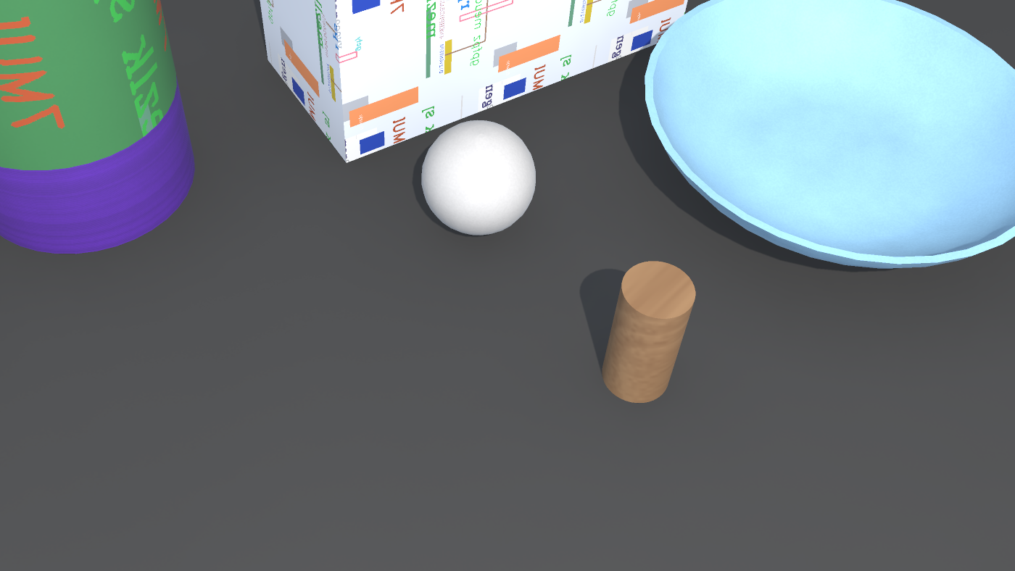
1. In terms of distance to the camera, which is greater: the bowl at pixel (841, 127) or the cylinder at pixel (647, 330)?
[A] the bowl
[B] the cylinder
[A]
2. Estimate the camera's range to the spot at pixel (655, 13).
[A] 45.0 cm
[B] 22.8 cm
[A]
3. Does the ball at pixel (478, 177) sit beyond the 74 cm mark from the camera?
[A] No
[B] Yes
[A]
